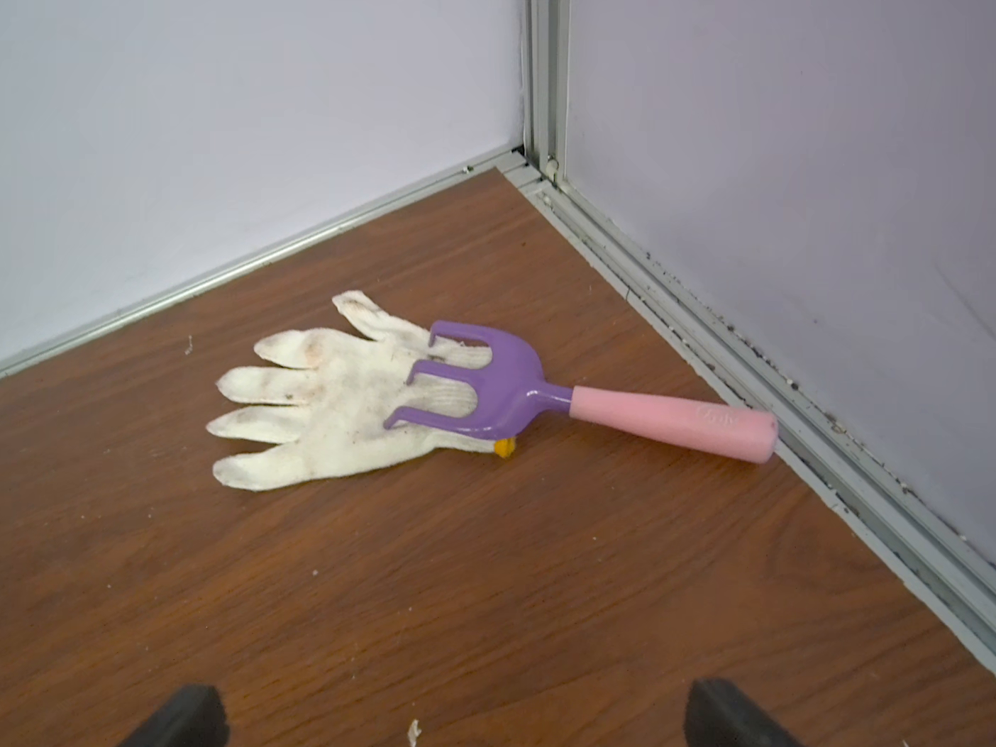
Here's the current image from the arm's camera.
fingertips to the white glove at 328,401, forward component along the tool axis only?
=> 9.0 in
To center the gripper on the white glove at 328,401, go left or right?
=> Left
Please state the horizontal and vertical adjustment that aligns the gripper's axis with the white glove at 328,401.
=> Left 2.9 in, down 1.7 in
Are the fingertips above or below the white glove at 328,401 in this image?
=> Below
